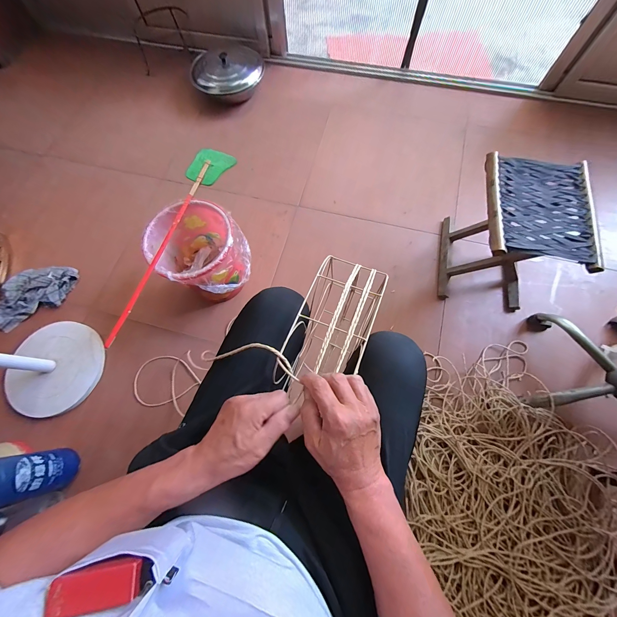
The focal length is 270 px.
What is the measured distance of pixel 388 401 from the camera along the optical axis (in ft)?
1.243

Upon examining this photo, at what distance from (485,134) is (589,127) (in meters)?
0.475

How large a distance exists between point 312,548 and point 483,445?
0.653m

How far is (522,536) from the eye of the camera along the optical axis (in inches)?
26.72

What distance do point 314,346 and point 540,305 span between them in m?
0.771

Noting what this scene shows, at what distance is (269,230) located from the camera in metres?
1.033

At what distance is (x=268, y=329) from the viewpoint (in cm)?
44.9

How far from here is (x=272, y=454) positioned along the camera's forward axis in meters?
0.401

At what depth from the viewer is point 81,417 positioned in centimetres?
85.2

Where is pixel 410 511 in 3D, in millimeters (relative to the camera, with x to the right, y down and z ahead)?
(260, 517, 695)

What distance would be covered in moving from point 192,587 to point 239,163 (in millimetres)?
1211

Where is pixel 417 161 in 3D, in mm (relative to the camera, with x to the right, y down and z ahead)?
(448, -603, 1117)

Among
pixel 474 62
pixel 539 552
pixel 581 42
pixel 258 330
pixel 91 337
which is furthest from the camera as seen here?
pixel 474 62

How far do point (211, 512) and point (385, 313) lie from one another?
2.457 ft

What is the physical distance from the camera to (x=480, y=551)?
0.666 m

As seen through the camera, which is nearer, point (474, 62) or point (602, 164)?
point (602, 164)

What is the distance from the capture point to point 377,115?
121.2 cm

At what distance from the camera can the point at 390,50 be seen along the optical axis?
1.463m

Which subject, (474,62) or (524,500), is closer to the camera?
(524,500)

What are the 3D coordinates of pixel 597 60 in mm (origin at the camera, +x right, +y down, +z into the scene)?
(1083, -928, 1019)

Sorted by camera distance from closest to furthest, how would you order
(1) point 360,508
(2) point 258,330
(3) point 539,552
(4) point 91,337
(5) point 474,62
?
1. (1) point 360,508
2. (2) point 258,330
3. (3) point 539,552
4. (4) point 91,337
5. (5) point 474,62

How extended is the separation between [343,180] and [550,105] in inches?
37.28

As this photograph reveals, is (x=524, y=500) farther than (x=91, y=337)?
No
